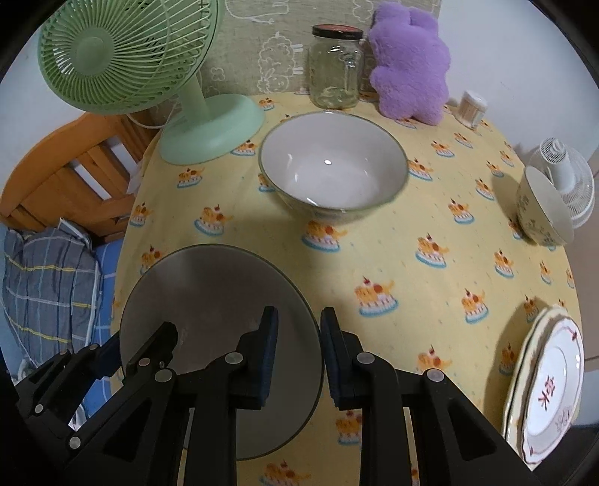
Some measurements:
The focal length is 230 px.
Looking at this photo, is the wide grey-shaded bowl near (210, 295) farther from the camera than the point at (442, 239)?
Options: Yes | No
No
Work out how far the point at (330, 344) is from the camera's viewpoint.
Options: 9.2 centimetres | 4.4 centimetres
9.2 centimetres
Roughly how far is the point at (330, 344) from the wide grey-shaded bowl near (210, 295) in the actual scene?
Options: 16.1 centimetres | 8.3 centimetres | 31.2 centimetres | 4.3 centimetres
8.3 centimetres
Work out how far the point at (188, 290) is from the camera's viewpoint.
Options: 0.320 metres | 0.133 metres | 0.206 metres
0.133 metres
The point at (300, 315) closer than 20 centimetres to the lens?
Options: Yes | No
Yes
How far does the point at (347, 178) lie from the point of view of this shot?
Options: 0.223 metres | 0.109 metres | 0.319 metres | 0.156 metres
0.223 metres
